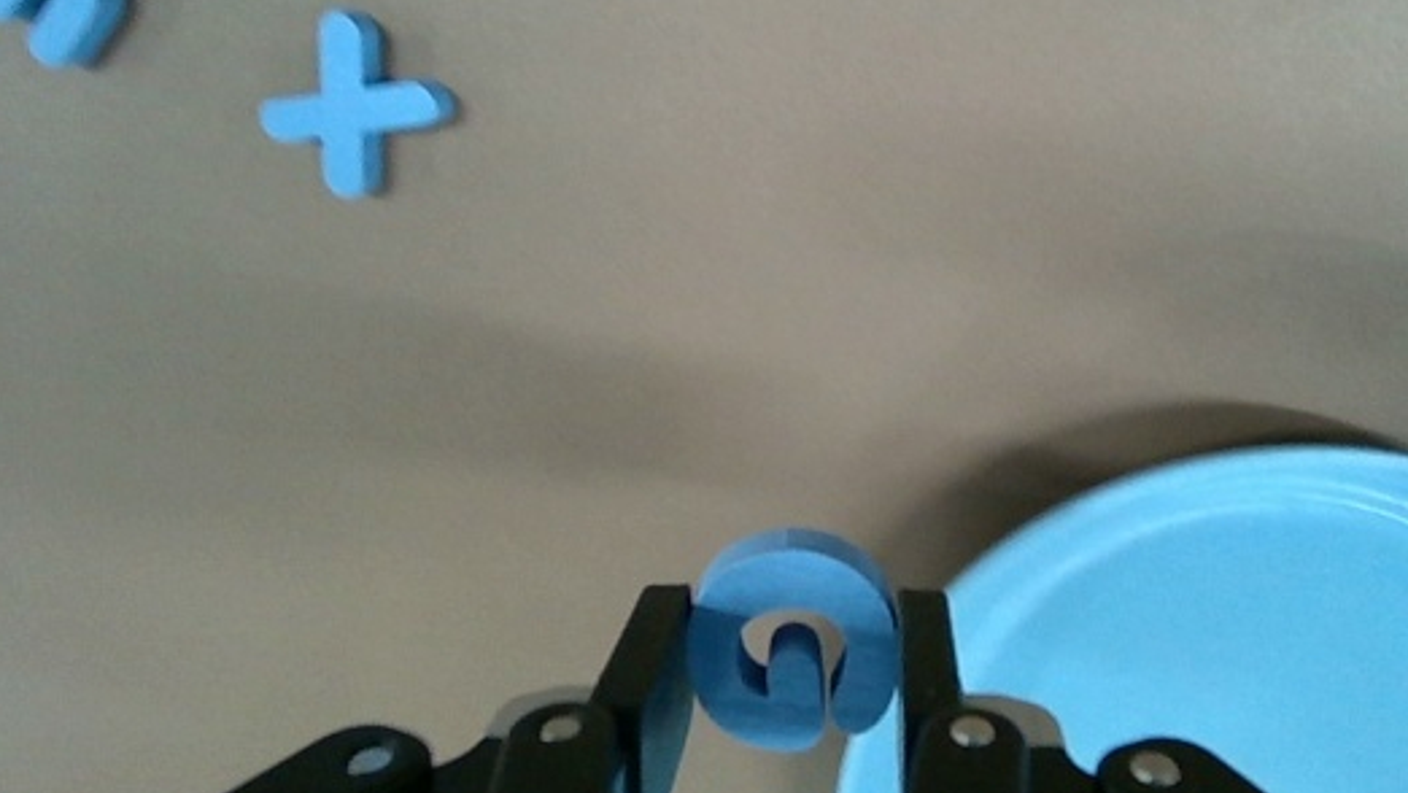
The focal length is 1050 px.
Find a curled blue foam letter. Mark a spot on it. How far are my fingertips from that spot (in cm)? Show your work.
Where the fingertips would meet: pixel (792, 679), depth ≈ 16.4 cm
Curled blue foam letter: pixel (775, 702), depth ≈ 15.2 cm
Forward = object depth − fingertip depth = 15.2 − 16.4 = -1.2 cm
Right of the fingertips ≈ -0.2 cm
Down from the fingertips ≈ -0.1 cm
Straight-line distance = √(forward² + right² + down²) = √((-1.2)² + (-0.2)² + (-0.1)²) = 1.2 cm
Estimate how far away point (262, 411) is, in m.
0.245
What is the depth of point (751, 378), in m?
0.238
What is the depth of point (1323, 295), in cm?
22.7
